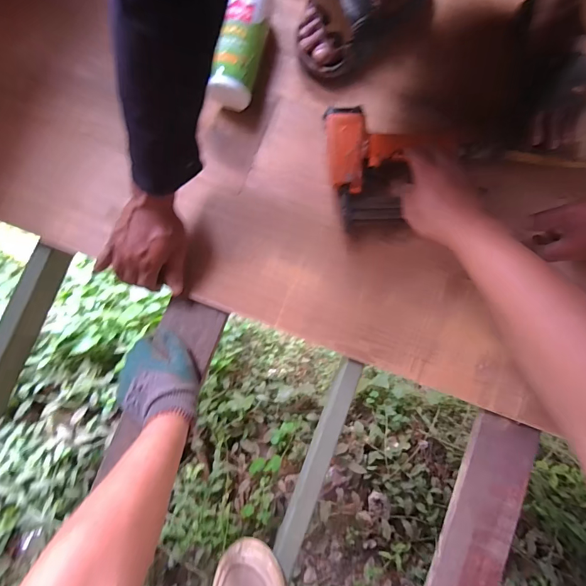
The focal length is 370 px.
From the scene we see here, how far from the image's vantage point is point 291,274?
54.6 centimetres

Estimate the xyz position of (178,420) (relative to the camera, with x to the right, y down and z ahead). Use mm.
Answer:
(-143, 158, 470)

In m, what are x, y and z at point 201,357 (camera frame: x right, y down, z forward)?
(-0.133, 0.093, 0.545)

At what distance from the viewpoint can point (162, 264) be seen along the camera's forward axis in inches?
20.30

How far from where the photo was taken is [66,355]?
133.1 centimetres

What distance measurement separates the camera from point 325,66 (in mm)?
539

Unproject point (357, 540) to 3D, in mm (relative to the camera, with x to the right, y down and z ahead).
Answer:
(246, 936, 1432)

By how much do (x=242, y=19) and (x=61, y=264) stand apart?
0.46 metres

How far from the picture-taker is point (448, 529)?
53.1 cm

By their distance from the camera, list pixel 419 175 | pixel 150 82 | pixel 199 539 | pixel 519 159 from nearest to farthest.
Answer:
1. pixel 150 82
2. pixel 419 175
3. pixel 519 159
4. pixel 199 539

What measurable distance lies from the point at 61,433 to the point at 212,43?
139.7 centimetres

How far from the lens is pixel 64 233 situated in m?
0.56

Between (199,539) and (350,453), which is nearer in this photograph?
(199,539)

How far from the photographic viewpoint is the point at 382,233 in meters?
0.54

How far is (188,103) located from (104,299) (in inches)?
46.81

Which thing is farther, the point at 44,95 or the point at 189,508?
the point at 189,508

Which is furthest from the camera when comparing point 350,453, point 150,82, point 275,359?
point 275,359

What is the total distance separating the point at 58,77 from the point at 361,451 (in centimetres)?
153.0

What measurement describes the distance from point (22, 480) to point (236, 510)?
0.70 metres

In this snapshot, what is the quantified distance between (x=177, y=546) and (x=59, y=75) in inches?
54.06

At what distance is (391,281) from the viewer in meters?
0.54

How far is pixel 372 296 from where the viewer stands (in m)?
0.54

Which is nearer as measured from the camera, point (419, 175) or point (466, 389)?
point (419, 175)
